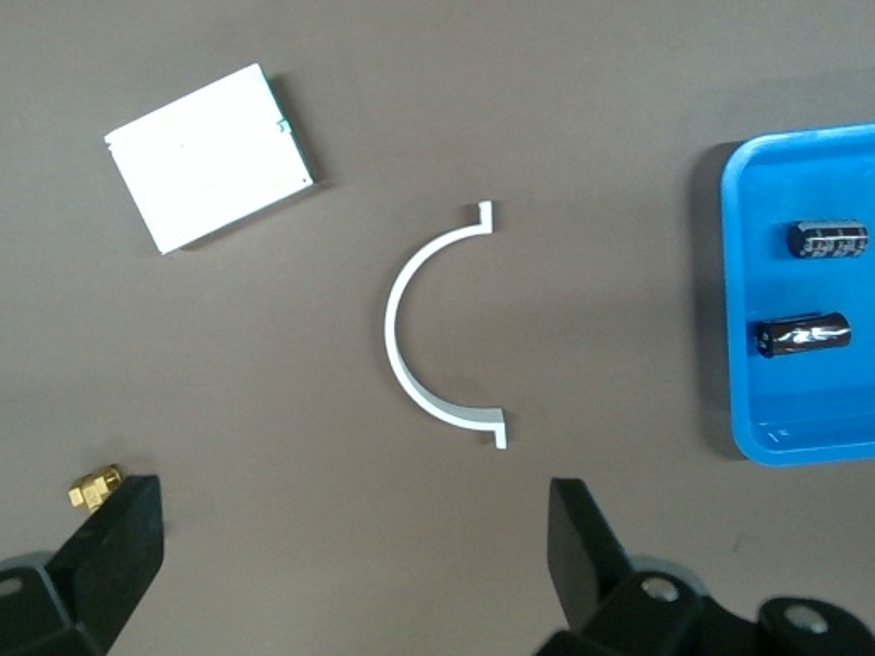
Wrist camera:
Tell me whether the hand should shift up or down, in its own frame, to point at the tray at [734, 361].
down
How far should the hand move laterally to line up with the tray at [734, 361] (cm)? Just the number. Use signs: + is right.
27.4
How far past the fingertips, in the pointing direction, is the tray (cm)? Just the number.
34.5
